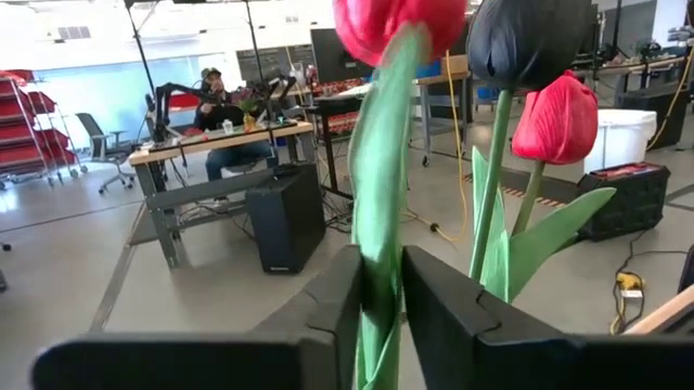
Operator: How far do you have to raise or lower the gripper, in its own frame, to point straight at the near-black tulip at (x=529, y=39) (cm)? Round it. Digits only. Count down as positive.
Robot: -7
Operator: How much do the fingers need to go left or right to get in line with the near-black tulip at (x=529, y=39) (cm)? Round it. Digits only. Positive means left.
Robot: -5
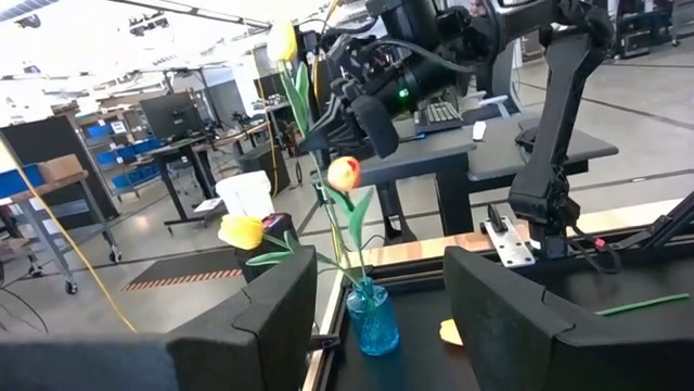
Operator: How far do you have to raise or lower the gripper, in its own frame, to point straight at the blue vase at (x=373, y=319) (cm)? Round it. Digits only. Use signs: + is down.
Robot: 27
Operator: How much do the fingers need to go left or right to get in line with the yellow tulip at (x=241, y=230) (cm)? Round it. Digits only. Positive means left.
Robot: 12
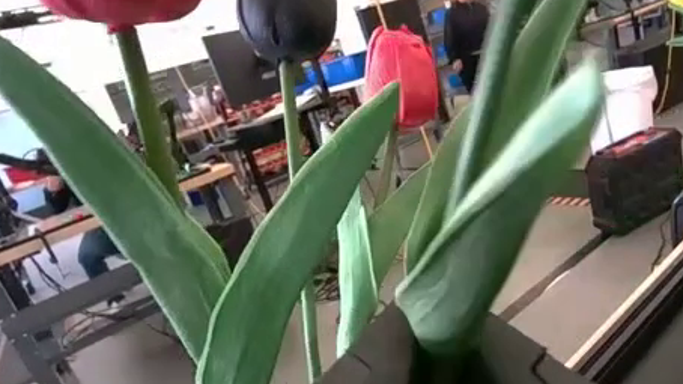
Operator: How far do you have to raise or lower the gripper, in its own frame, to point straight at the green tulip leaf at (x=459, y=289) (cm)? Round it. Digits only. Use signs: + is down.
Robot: -2
